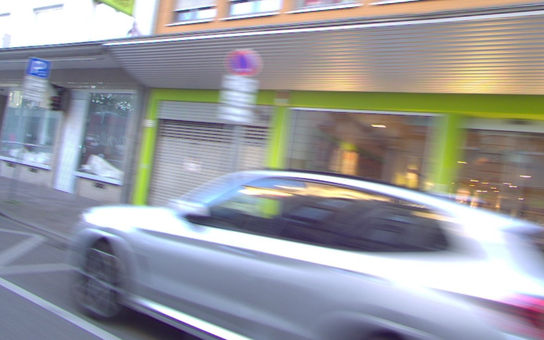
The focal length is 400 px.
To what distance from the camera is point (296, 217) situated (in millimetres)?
3040

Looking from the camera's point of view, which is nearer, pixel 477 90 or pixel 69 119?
pixel 477 90

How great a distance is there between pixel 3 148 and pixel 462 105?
780 inches

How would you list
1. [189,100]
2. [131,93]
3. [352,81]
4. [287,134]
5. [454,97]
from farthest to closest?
[131,93] → [189,100] → [287,134] → [352,81] → [454,97]

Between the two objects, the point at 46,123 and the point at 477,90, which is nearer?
the point at 477,90

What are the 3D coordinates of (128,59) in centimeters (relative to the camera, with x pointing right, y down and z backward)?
(-349, -260, -1012)

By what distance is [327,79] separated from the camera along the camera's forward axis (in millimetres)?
7738

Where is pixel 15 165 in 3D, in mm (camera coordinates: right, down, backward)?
(-9274, -151, -15268)

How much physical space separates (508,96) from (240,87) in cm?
438

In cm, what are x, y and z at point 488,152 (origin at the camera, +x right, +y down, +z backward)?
(592, -47, -1066)

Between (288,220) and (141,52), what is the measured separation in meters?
7.93

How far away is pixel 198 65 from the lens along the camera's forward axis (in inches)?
354

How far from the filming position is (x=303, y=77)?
7902 millimetres

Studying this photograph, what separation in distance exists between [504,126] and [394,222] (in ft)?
16.9

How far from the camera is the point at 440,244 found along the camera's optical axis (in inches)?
110

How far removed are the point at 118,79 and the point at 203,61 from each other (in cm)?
454

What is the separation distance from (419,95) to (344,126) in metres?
3.45

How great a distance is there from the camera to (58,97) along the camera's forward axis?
44.2 feet

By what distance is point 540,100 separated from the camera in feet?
20.1

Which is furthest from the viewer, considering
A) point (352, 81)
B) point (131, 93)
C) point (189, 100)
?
point (131, 93)

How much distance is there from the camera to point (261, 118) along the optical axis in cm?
918

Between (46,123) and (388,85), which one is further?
(46,123)

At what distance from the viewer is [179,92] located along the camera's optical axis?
10756 millimetres
